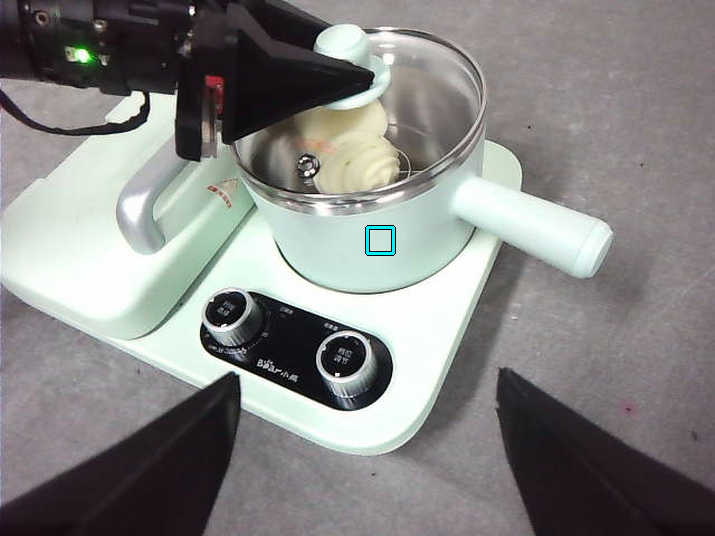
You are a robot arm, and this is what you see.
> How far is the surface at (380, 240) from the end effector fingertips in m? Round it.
0.17 m.
